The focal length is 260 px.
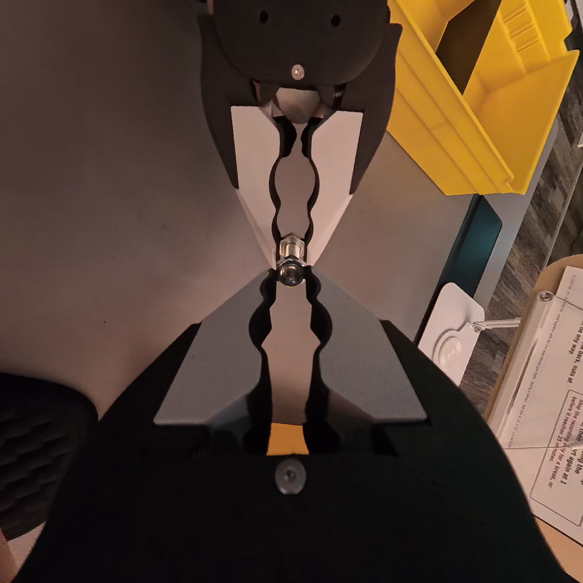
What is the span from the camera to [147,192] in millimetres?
231

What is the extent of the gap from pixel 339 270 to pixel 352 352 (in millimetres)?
266

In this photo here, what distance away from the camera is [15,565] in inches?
8.24

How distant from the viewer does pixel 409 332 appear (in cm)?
42.5

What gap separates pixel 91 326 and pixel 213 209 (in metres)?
0.147

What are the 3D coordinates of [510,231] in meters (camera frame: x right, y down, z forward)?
(0.444, -0.124, 0.527)

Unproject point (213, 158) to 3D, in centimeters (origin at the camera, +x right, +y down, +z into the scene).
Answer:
(-7.4, -12.8, 25.2)

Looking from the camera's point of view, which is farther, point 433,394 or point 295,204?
point 295,204

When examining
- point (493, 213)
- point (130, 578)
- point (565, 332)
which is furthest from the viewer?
point (493, 213)

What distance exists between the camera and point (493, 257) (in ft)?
1.679

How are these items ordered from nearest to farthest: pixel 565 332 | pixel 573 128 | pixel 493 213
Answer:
pixel 565 332, pixel 493 213, pixel 573 128

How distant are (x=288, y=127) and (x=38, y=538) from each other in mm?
191

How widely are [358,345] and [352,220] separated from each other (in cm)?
28.3

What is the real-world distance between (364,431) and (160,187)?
0.828ft

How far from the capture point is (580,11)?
1.864m

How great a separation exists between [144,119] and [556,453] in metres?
0.523

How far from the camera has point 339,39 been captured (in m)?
0.113

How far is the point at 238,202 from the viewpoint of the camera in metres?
0.269

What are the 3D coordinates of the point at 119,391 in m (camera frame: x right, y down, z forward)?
(-0.157, 0.090, 0.242)

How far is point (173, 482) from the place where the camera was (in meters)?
0.050

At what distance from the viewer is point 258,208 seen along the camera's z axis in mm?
161

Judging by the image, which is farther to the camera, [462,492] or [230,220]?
[230,220]

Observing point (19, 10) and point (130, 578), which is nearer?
point (130, 578)
